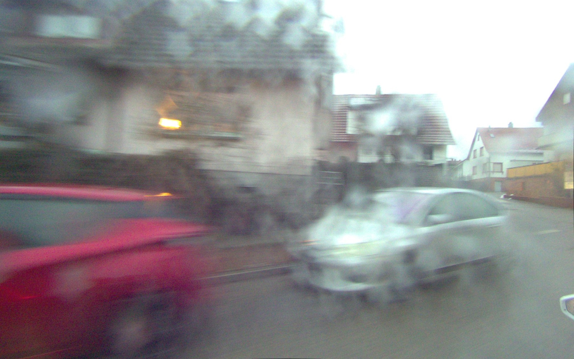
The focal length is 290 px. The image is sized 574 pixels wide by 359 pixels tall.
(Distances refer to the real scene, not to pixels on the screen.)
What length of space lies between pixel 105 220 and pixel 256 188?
5.52 meters

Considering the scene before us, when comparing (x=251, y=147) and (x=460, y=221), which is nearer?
(x=460, y=221)

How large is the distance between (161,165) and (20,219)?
351 cm

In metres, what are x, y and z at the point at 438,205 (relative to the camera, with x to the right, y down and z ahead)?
(2.19, 0.34, 4.33)

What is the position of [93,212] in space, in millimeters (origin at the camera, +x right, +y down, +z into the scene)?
(-1576, 239, 2374)

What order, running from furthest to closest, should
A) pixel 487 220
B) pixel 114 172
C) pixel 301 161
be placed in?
pixel 301 161 → pixel 114 172 → pixel 487 220

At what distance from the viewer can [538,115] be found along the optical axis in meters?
29.3

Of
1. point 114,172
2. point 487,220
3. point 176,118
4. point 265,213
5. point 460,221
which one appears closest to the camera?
point 460,221

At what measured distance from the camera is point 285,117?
7.92 m

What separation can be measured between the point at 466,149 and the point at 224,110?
55.2 m

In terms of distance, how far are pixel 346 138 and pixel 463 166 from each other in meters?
47.2

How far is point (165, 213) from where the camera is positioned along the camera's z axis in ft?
8.71

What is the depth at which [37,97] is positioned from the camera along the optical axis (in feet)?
27.8

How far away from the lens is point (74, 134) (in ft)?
26.8

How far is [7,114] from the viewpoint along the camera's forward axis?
7.03 metres

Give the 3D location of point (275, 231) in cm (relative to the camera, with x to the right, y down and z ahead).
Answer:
(-32, 111, 682)

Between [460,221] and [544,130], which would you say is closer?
[460,221]

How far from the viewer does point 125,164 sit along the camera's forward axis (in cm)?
537

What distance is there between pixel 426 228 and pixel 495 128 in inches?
2096

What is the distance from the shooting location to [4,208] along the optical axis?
2.12 m

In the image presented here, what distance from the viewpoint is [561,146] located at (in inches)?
1051

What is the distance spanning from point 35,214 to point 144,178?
3.33m

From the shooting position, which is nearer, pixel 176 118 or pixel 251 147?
pixel 176 118
